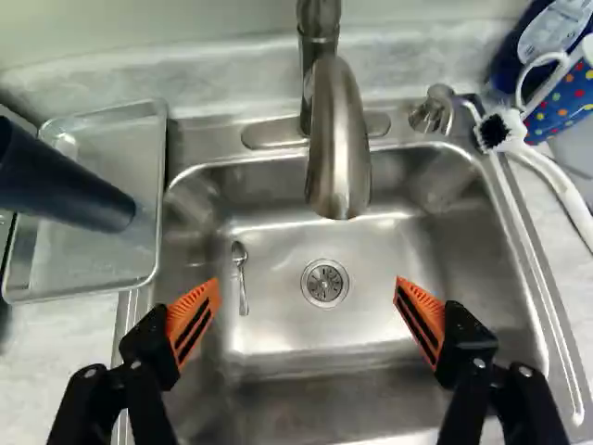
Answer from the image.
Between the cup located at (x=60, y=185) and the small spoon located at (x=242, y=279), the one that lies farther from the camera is the small spoon.
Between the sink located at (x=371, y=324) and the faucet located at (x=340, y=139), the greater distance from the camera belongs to the sink.
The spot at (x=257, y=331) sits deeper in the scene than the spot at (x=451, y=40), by 5in.
